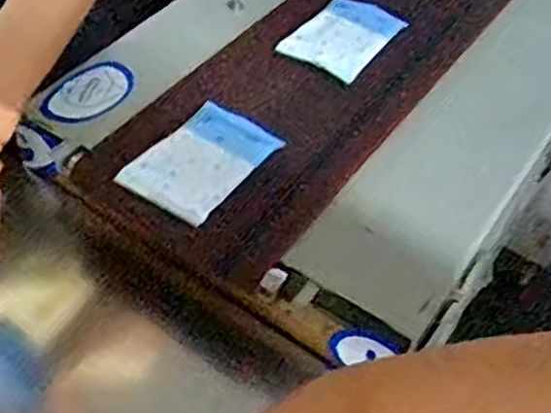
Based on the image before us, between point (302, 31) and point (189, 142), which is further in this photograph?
point (302, 31)

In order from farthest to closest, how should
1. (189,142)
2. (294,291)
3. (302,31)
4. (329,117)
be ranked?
(329,117), (302,31), (189,142), (294,291)

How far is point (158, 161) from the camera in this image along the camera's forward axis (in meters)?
0.643

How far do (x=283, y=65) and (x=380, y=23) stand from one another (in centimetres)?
12.4

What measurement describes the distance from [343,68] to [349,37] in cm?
3.6

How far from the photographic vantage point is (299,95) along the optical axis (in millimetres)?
833

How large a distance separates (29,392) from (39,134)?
0.805 ft

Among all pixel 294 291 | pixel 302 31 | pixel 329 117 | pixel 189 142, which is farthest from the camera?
pixel 329 117

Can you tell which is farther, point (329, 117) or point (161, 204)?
point (329, 117)

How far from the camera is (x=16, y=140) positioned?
28.84 inches

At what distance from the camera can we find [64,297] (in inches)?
31.81

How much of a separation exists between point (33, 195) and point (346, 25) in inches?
14.48

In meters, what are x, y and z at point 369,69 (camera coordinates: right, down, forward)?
(0.105, -0.152, 0.856)

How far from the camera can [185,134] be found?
26.62 inches

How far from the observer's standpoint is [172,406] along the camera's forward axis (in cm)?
84.1

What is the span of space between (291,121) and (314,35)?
135 millimetres

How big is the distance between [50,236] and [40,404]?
0.558 ft

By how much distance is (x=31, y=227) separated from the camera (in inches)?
30.69

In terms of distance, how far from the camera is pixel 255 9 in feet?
4.432

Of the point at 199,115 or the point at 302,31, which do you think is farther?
the point at 302,31

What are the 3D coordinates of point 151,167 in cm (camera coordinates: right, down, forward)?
(-10.4, -3.3, 63.3)

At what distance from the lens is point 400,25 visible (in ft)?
2.734

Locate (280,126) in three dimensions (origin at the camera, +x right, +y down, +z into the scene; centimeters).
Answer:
(0.6, -9.5, 91.0)
